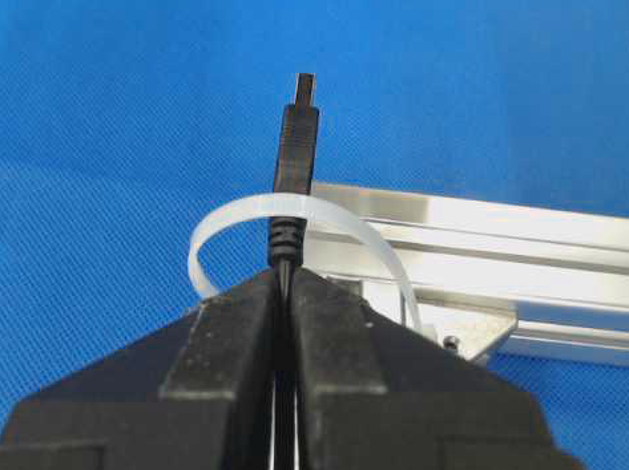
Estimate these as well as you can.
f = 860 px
Prompt: Which of the spot at (28,177) or the spot at (333,210) is the shorter distance from the camera?
Response: The spot at (333,210), by the look of it.

Prompt: How far is the spot at (503,178) from me, looking through this camera?
Response: Estimated at 0.271 m.

Prompt: Could you estimate how far the spot at (600,182) is from the camera?
Response: The camera is 0.275 m from the spot at (600,182).

Prompt: Work out how far the spot at (601,25) is from the camera's viewpoint.
Response: It's 0.321 m away.

Prompt: For the log: distance between the spot at (601,25) and the spot at (154,43)?
Response: Looks like 0.162 m.

